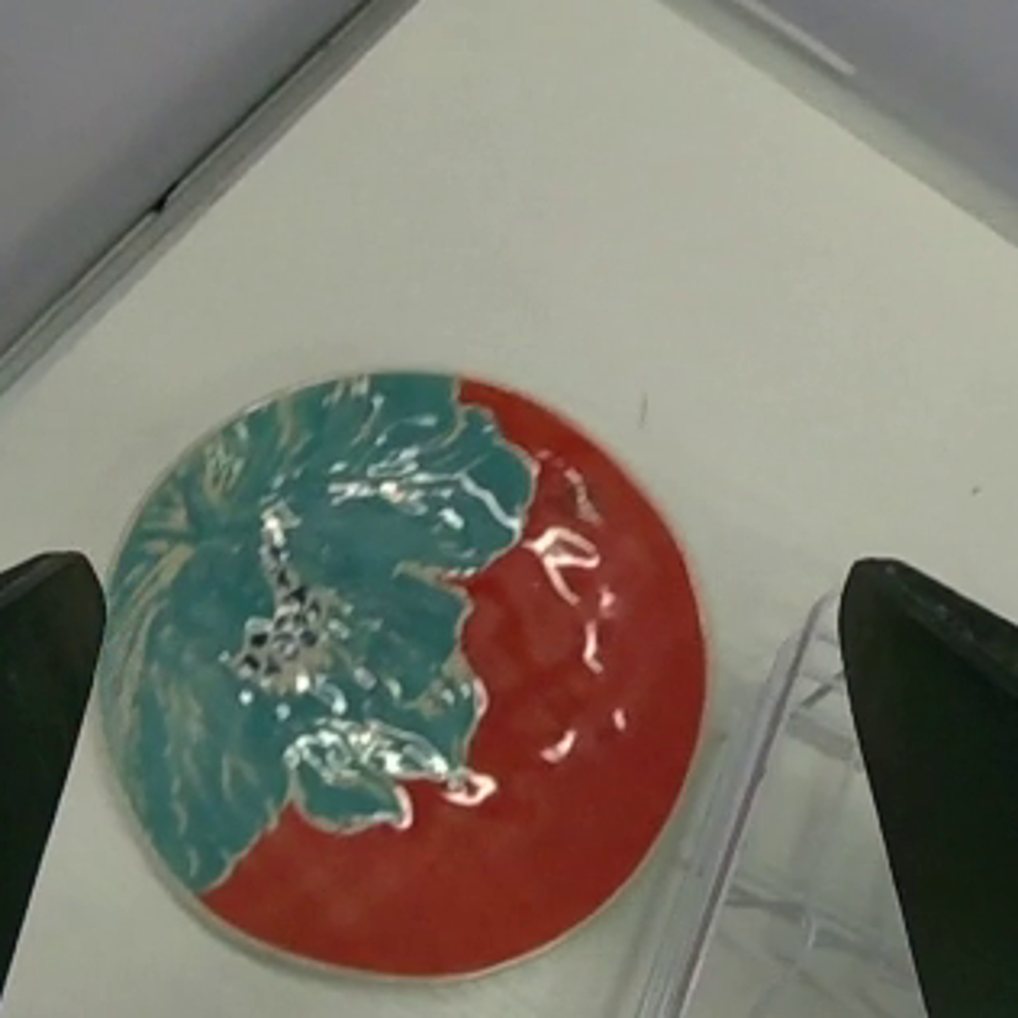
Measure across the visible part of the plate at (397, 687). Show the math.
Actual size ~ 20.9 cm
Edge pixels: (401, 372), (401, 974)
Size in the image = 974 - 372 = 602 px
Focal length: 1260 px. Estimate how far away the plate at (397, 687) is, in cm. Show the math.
Depth = focal length * actual size / size in the image = 1260 * 20.9 / 602 = 43.7 cm
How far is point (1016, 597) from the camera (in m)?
0.515
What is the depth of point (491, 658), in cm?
45.4
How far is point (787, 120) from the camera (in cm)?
58.8
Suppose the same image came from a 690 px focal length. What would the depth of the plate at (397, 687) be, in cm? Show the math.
Depth = focal length * actual size / size in the image = 690 * 20.9 / 602 = 24.0 cm
